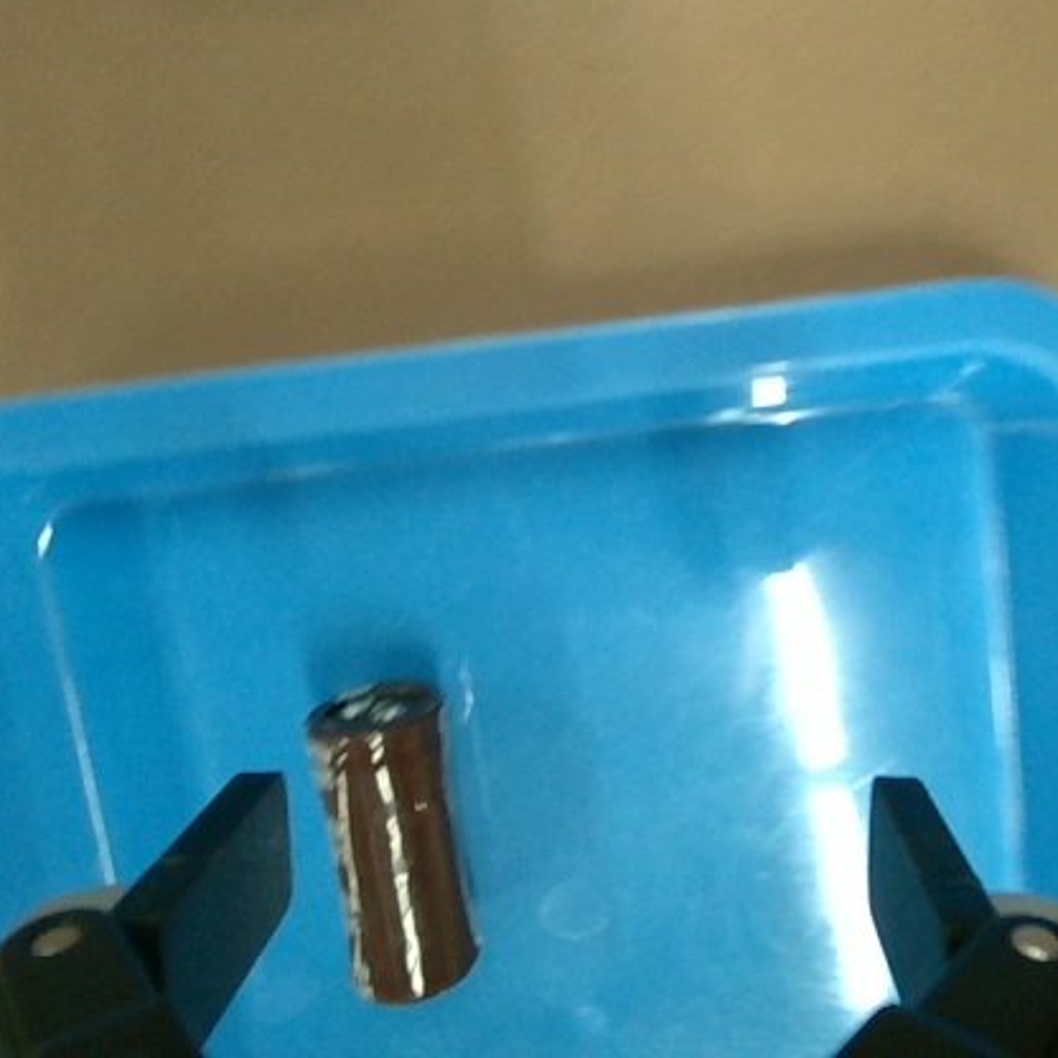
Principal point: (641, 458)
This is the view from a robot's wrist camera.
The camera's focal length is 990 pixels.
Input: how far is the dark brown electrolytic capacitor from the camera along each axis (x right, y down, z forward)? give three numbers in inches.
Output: (-2.0, 3.1, 8.0)
